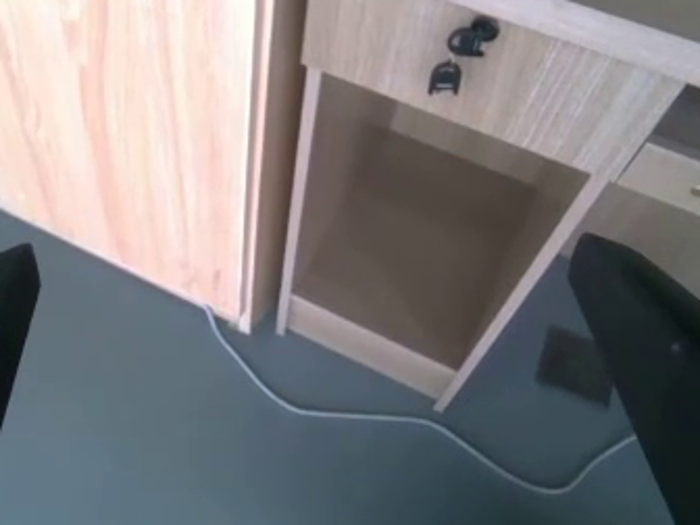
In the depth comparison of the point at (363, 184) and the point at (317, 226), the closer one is the point at (317, 226).
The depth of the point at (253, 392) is 43.5 inches.
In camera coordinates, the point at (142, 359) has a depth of 43.6 inches.
